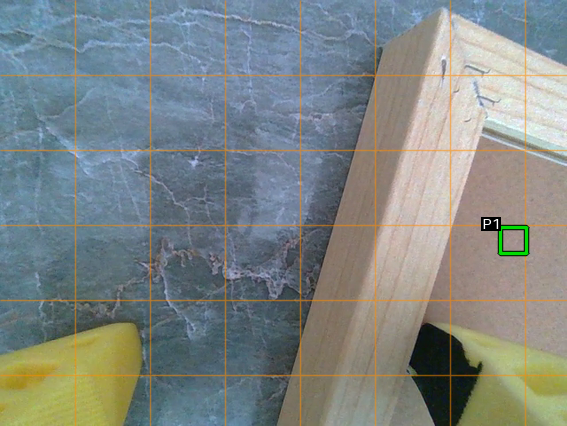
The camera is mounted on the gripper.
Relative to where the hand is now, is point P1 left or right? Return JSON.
{"value": "right"}
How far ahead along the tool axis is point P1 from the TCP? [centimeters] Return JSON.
{"value_cm": 2.7}
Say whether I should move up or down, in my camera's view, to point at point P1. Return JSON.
{"value": "up"}
